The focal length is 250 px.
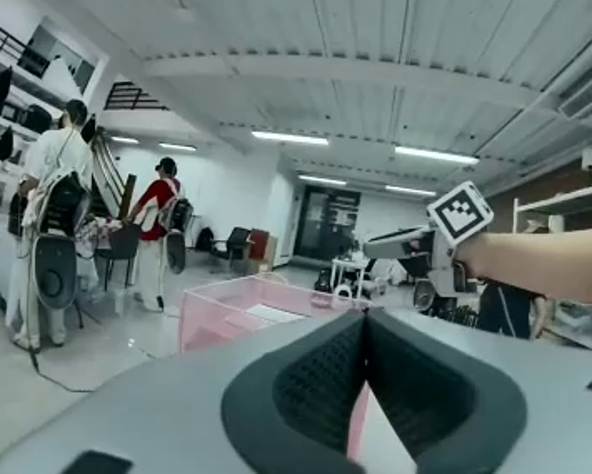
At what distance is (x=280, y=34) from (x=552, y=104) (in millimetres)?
2796

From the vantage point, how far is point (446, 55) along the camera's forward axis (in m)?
1.55

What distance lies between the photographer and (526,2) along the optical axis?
0.73m

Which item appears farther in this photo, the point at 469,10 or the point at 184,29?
the point at 184,29

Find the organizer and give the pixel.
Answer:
[237, 311]

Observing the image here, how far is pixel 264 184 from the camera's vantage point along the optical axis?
17.263ft

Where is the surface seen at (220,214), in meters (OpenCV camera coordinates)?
(-1.656, -0.467, 5.675)

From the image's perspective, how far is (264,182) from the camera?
525.9 centimetres

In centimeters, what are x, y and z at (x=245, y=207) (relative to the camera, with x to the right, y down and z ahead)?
(-106.8, -60.2, 546.0)

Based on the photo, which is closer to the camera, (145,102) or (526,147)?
(526,147)

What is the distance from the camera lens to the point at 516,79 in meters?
1.44

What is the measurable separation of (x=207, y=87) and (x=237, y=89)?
49.2 centimetres

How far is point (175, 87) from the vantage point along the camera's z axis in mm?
3493

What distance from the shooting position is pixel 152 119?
5.03m

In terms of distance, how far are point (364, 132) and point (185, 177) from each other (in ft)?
14.09

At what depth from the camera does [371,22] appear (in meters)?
1.50

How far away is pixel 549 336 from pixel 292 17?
375.9 centimetres

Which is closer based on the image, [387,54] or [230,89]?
[387,54]
